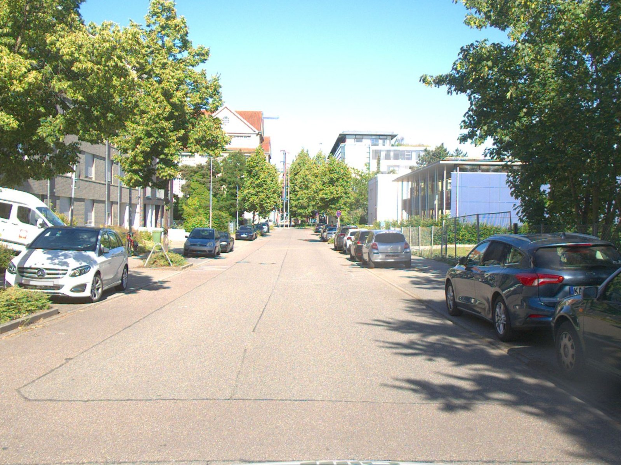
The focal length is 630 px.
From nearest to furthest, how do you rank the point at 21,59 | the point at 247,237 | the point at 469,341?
the point at 469,341
the point at 21,59
the point at 247,237

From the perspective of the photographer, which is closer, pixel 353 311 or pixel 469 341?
pixel 469 341

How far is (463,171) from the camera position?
195 feet

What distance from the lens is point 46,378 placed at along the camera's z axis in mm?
6660

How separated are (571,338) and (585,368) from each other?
1.16ft

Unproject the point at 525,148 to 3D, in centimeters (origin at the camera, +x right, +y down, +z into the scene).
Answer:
(576, -214, 1668)

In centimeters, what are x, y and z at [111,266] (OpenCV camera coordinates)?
(-459, 74, 1450)

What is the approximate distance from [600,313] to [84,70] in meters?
7.69

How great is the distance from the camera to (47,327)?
33.5 feet

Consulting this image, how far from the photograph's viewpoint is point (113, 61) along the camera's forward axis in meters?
9.81

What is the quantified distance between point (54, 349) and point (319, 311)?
5.11 meters

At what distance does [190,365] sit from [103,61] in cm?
531

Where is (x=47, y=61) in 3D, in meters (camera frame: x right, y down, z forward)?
(-4.72, -2.93, 11.29)

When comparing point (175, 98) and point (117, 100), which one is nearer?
point (117, 100)

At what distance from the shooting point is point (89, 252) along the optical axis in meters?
13.7

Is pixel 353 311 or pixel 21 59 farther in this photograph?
pixel 353 311

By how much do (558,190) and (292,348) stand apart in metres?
14.1

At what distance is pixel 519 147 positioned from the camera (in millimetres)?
16721

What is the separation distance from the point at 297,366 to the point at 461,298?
16.4 ft

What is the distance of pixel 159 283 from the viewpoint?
1889 centimetres

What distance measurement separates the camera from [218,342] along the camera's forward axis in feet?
28.5

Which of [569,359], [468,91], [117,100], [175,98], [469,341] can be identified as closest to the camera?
[569,359]

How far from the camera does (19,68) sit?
8.88m
